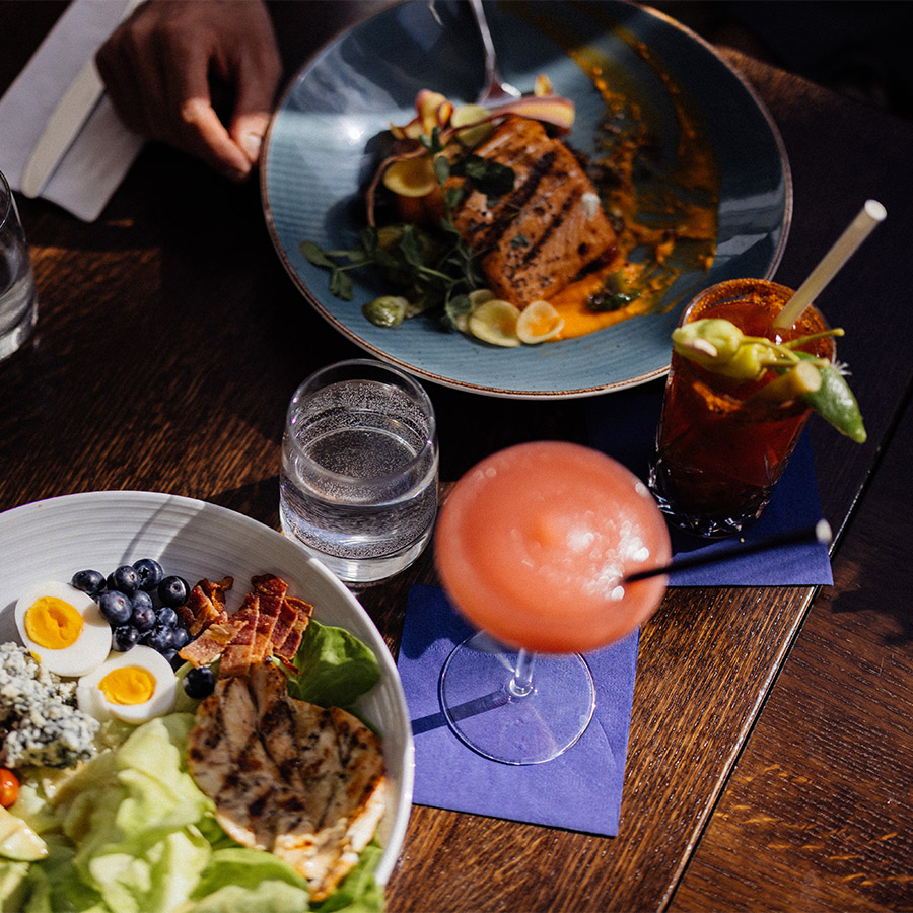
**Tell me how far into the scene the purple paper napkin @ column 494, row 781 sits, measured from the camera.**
27.3in

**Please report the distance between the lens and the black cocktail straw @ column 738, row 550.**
23.6in

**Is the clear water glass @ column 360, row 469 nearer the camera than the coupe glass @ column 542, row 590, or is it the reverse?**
the coupe glass

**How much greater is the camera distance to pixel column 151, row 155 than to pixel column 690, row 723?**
8.0in

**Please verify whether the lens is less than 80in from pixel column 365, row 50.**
yes

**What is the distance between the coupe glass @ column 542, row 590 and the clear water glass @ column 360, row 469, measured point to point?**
6.6in

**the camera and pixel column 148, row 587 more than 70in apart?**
no

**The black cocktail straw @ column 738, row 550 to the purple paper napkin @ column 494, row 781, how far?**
7.1in

